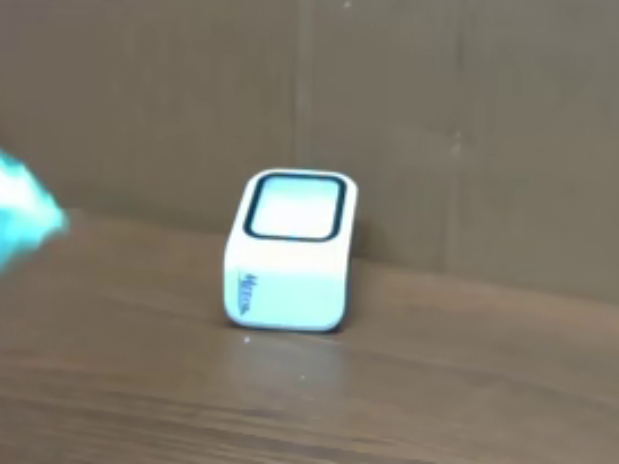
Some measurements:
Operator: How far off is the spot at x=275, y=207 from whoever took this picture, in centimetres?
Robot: ~57.5cm
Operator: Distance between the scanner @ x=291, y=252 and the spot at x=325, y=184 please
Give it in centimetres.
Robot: ~8.4cm
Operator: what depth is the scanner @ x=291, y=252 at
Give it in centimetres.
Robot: ~53.2cm
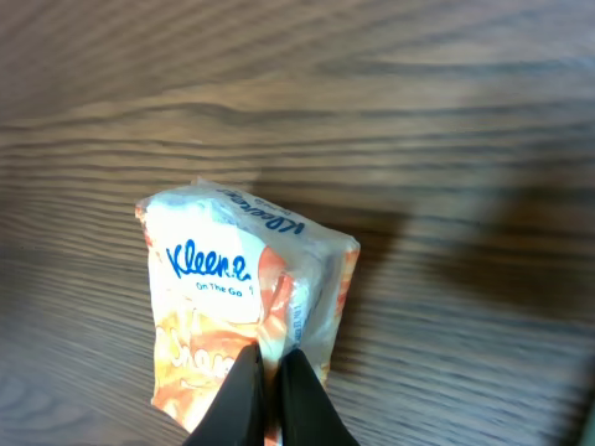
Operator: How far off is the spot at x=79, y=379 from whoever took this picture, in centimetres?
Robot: ~21.8cm
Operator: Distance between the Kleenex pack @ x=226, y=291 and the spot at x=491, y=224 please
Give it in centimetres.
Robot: ~7.2cm
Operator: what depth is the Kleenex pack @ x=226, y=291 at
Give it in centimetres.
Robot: ~9.3cm
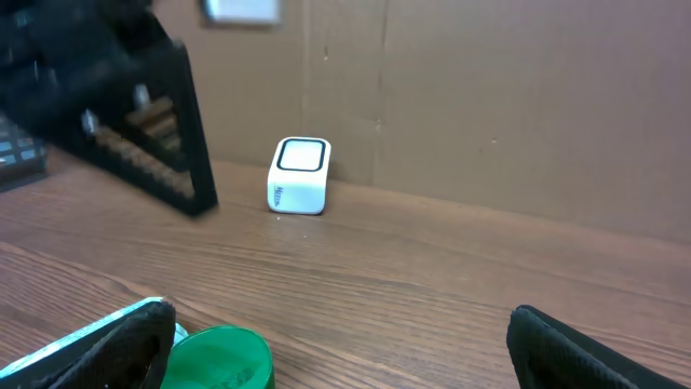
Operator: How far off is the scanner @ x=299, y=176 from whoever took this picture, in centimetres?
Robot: ~52.7cm
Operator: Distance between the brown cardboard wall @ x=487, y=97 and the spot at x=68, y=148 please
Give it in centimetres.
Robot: ~53.5cm
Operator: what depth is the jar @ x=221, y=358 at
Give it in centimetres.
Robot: ~20.5cm
